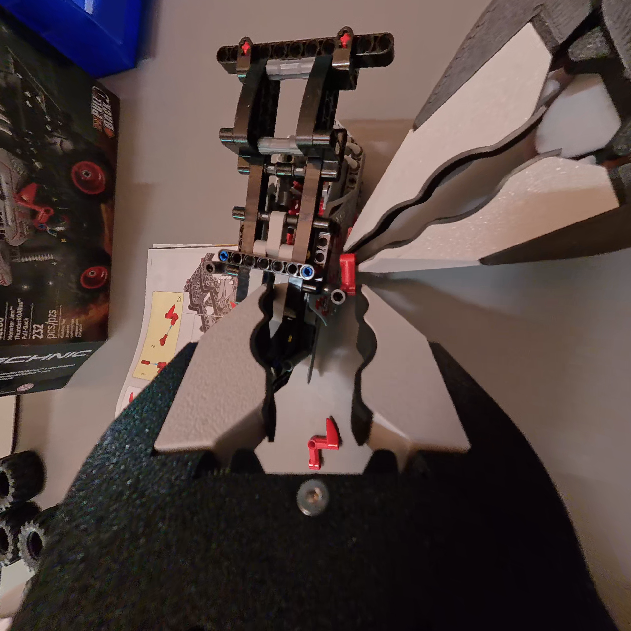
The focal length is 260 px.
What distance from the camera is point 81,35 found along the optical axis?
242 millimetres

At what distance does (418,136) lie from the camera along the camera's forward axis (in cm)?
10.7

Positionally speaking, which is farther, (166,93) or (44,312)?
(166,93)

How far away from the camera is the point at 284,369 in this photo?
14.4 centimetres

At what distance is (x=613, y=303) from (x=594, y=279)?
0.053ft

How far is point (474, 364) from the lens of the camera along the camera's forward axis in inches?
6.86

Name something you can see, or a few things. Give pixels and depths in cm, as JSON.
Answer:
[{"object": "instruction booklet", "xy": [171, 307], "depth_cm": 25.6}, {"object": "black chassis", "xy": [287, 177], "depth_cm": 13.8}, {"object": "grey table", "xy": [512, 341], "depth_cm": 16.8}]

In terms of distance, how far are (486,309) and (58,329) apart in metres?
0.35

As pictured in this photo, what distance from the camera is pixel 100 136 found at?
26.9 cm

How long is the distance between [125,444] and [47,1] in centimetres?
36.4

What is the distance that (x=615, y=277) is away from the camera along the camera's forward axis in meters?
0.15

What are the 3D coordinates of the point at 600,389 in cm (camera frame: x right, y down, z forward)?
(16.5, 4.3, 15.3)

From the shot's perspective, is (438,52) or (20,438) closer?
(438,52)

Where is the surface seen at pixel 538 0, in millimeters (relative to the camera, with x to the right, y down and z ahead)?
(66, -94, 79)

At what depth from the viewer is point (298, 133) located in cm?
11.4

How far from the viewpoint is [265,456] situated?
0.722 ft

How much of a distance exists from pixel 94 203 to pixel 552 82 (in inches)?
13.84

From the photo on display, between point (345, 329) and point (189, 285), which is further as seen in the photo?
point (189, 285)
